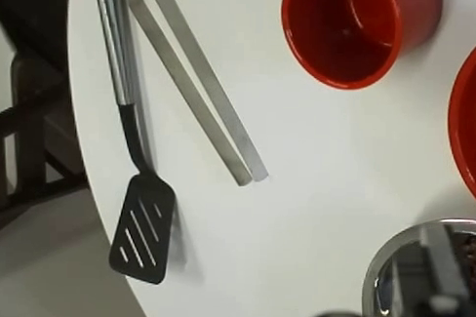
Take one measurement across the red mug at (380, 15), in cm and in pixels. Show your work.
Physical size: about 11.2 cm
Edge pixels: (282, 15), (440, 16)
Apparent size = sqrt((440 - 282)^2 + (16 - 15)^2) = 158 px
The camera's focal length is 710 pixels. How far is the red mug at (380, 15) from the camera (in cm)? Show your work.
Distance from the camera = focal length * physical size / apparent size = 710 * 11.2 / 158 = 50.3 cm
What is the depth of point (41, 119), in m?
1.47
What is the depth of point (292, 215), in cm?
69.7
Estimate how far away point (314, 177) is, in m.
0.66
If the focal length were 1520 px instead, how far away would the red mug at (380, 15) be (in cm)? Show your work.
Distance from the camera = focal length * physical size / apparent size = 1520 * 11.2 / 158 = 107.7 cm
